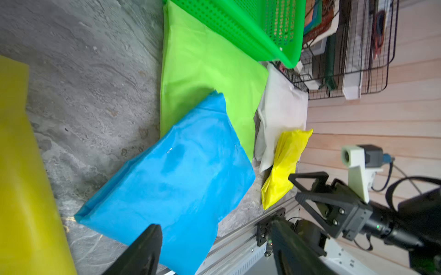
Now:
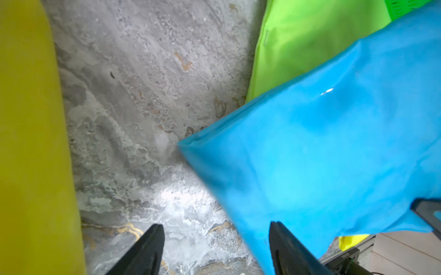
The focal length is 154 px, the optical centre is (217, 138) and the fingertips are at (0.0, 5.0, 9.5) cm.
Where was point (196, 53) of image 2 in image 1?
[120, 105]
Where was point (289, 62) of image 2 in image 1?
[184, 103]
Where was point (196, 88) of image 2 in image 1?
[124, 125]
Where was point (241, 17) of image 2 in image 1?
[148, 77]
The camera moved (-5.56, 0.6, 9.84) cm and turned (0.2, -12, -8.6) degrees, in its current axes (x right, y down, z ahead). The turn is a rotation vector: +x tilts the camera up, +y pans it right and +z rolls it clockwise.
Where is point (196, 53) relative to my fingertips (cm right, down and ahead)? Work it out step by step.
Same point in image 1: (120, 105)
Lens distortion: small
Without the rotation = (120, 105) rotated by (-0.2, 12, 8.6) degrees = (165, 98)
Shift in y = 98 - 53 = 45 px
Pixels from centre = 98 - 138 = -40 px
Depth = (focal length * move down - pixels from centre * move ahead) / shift = (154 * 0.6 - (-40) * 9.84) / 45 = (92.4 - (-393.6)) / 45 = 486 / 45 = 10.8 cm
Right of the camera ≈ -1.5 cm
Down from the camera ≈ -5.6 cm
Offset = (right, down, depth) - fingertips = (-1.5, -5.6, 10.8) - (0.0, 5.0, 9.5) = (-1.5, -10.6, 1.3) cm
Would the fingertips close on that exact spot? no
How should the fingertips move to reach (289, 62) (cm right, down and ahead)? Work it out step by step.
Same point in image 1: (184, 103)
Lens distortion: small
Without the rotation = (184, 103) rotated by (-0.2, 12, 8.6) degrees = (222, 102)
Shift in x = 222 - 289 = -67 px
Pixels from centre = 222 - 217 = 5 px
Depth = (focal length * move right - pixels from centre * move ahead) / shift = (154 * (-5.56) - 5 * 9.84) / (-67) = (-856.24 - 49.2) / (-67) = -905.44 / (-67) = 13.5 cm
Right of the camera ≈ 6.3 cm
Down from the camera ≈ -6.3 cm
Offset = (right, down, depth) - fingertips = (6.3, -6.3, 13.5) - (0.0, 5.0, 9.5) = (6.3, -11.3, 4.0) cm
Would the fingertips close on that exact spot? no
